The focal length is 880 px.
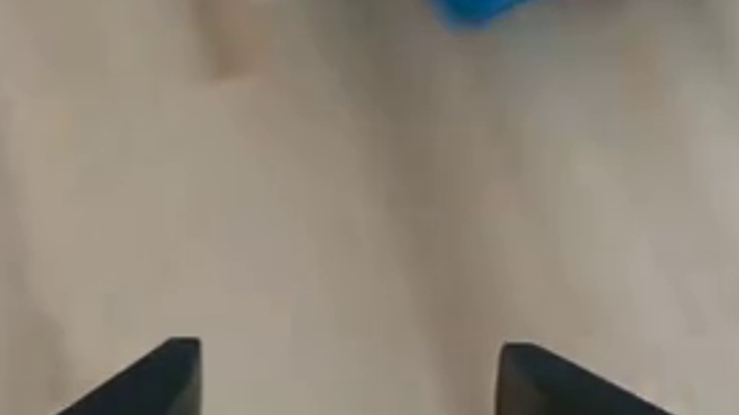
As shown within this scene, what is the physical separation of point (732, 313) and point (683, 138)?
64 millimetres

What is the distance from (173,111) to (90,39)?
1.51 inches

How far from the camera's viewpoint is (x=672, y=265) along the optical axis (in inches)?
11.94

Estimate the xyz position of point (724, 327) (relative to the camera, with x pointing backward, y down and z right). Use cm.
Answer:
(-29.9, 4.0, 11.6)

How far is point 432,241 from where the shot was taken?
28.7 centimetres

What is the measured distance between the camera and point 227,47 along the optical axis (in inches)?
11.64

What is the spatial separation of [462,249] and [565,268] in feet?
0.114

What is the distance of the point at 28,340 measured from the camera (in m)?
0.246

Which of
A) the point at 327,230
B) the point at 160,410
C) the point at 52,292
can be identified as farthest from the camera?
the point at 327,230

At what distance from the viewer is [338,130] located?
0.293 meters

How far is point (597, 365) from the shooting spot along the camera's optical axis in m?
0.284

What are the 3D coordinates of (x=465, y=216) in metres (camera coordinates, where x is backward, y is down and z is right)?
(-0.292, 0.003, 0.031)

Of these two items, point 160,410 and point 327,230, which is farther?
point 327,230

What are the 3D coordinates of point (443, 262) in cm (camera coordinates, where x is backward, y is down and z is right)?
(-28.5, 1.8, 2.3)

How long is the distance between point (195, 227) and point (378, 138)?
69mm

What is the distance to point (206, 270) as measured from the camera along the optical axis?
0.266 metres

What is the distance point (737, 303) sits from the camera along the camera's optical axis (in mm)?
303

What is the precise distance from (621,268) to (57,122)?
0.190m

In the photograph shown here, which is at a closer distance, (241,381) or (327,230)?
(241,381)

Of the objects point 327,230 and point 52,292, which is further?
point 327,230

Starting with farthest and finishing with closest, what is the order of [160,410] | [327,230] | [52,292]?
1. [327,230]
2. [52,292]
3. [160,410]

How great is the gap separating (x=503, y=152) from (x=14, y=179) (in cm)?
16.1

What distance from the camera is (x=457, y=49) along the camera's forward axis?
315 mm
